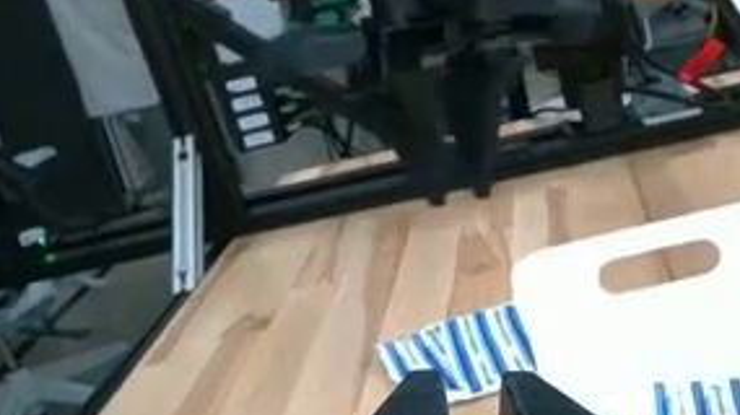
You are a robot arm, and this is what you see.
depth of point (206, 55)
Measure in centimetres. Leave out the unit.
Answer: 80.2
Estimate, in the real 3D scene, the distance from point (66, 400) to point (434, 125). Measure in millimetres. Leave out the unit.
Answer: 2235
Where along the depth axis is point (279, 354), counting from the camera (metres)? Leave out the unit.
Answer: 0.563
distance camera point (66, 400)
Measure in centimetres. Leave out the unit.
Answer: 239.7
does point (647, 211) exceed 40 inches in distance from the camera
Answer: no
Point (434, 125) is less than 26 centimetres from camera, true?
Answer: no
